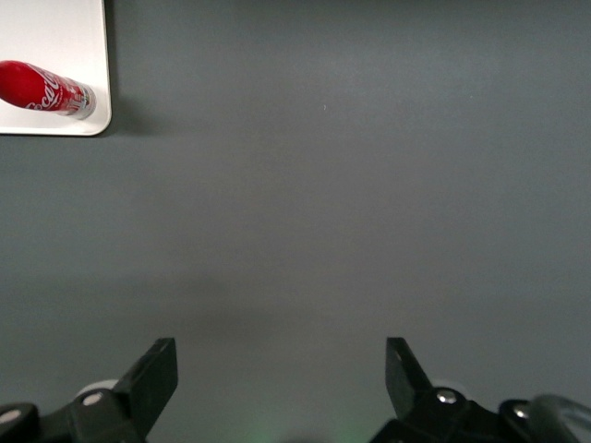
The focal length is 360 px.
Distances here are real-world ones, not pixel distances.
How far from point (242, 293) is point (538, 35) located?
0.592 metres

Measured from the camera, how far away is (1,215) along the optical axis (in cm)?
53.5

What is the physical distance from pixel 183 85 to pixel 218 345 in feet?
1.336

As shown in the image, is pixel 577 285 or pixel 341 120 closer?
pixel 341 120

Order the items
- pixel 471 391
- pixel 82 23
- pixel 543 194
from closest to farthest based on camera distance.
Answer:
pixel 82 23
pixel 543 194
pixel 471 391

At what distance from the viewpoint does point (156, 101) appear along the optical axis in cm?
51.8

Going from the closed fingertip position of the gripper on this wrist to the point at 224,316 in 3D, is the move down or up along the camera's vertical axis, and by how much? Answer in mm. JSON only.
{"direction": "down", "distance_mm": 98}

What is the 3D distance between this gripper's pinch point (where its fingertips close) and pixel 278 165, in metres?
0.406

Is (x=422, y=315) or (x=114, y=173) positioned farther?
(x=422, y=315)

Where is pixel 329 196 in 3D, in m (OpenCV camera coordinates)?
(0.045, -0.040, 0.545)

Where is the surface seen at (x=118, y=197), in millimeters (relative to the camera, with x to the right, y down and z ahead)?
(-274, -37, 537)

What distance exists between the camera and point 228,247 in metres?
0.553

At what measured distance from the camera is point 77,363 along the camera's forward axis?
1.887 ft

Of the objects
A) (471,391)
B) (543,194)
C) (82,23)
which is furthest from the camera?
(471,391)

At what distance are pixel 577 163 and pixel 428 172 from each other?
236 mm

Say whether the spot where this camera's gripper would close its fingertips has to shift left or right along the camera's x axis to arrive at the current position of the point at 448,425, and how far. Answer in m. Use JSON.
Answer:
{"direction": "right", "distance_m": 0.045}

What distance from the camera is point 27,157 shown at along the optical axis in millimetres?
524

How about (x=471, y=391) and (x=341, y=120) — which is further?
(x=471, y=391)

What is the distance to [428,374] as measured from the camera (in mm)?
594

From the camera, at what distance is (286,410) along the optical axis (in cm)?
59.8

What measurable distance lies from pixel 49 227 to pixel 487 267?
0.689 metres

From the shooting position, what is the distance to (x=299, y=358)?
584mm

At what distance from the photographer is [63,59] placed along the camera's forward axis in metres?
0.506

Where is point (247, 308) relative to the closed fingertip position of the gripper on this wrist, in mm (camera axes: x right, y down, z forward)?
(-73, 85, 414)

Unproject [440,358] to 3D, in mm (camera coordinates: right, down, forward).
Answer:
(236, 229, 591)

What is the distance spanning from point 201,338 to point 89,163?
321mm

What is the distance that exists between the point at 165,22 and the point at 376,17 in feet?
0.990
